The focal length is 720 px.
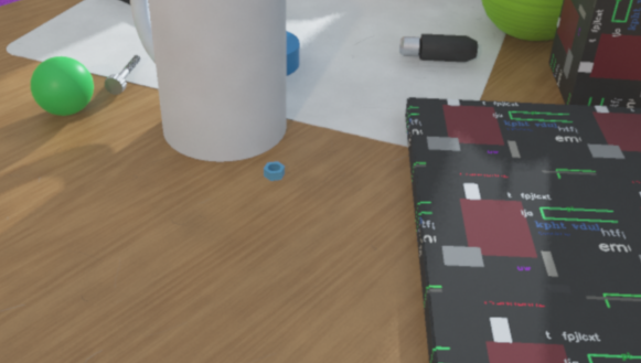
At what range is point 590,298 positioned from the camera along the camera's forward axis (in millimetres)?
292

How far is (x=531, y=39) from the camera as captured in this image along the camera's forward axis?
49.3cm

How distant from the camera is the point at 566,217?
332 mm

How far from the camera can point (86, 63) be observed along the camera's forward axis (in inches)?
18.26

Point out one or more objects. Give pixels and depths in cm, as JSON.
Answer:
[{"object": "ball", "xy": [62, 85], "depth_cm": 39.3}, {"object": "plug", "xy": [439, 47], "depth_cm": 46.8}, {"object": "mug", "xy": [215, 43], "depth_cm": 34.0}, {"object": "bolt", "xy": [119, 81], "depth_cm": 42.7}]

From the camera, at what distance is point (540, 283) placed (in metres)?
0.30

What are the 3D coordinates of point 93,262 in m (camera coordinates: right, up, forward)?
(-0.100, -0.035, 0.321)

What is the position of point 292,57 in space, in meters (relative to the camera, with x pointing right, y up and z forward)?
(-0.018, 0.079, 0.454)

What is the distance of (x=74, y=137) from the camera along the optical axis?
39.7 centimetres

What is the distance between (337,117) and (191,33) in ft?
0.37

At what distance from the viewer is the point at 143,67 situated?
46.1 centimetres

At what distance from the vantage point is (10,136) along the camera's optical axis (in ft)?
1.30
